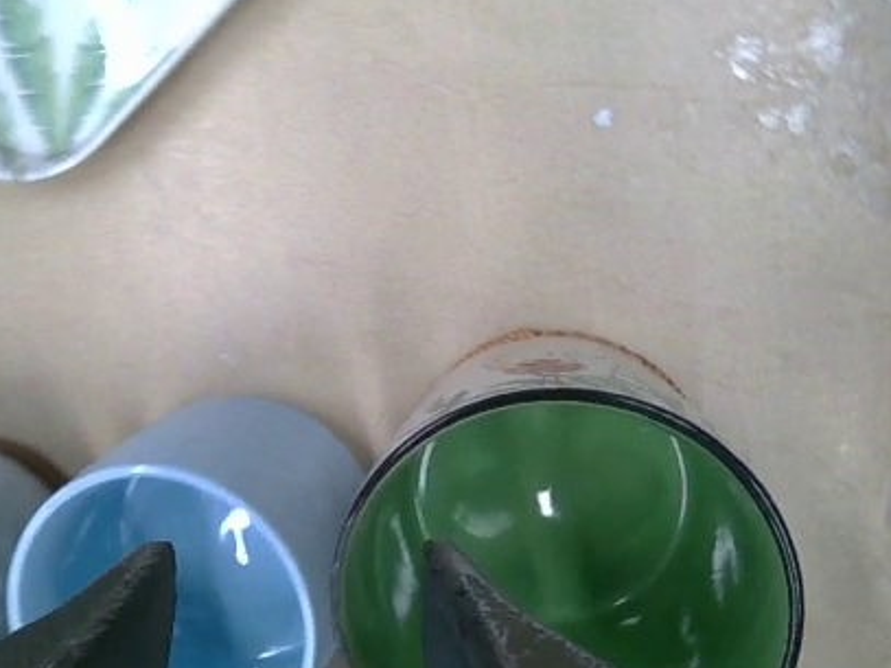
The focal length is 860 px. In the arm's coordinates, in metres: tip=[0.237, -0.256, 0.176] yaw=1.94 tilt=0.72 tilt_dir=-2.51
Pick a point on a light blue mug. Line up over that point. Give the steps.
Light blue mug: pixel (237, 478)
Going straight down, the gripper lands at: (350, 500)
Error right in the image ≈ -0.037 m
Error up in the image ≈ -0.003 m
Image right, in the arm's axes = (cos(yaw), sin(yaw)) = (cos(1.94), sin(1.94)) = (-0.361, 0.933)
Image up, in the arm's axes = (-sin(yaw), cos(yaw)) = (-0.933, -0.361)
Move = error right × image right + error up × image up = -0.037 × (-0.361, 0.933) + (-0.003) × (-0.933, -0.361) = (0.016, -0.033) m
New position = tip + move = (0.237, -0.256) + (0.016, -0.033) = (0.253, -0.289) m
Distance to move = √(0.016² + (-0.033)²) = 0.037 m
Lined up already (within 0.02 m)? 0.037 ≥ 0.02, so no
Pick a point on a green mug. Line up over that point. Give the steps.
Green mug: pixel (554, 456)
Going straight down, the gripper lands at: (350, 500)
Error right in the image ≈ 0.048 m
Error up in the image ≈ -0.009 m (measured parallel to the ground, though from here the point appears above the landing spot)
Image right, in the arm's axes = (cos(yaw), sin(yaw)) = (cos(1.94), sin(1.94)) = (-0.361, 0.933)
Image up, in the arm's axes = (-sin(yaw), cos(yaw)) = (-0.933, -0.361)
Move = error right × image right + error up × image up = 0.048 × (-0.361, 0.933) + (-0.009) × (-0.933, -0.361) = (-0.009, 0.048) m
New position = tip + move = (0.237, -0.256) + (-0.009, 0.048) = (0.228, -0.208) m
Distance to move = √((-0.009)² + 0.048²) = 0.049 m
Lined up already (within 0.02 m)? 0.049 ≥ 0.02, so no
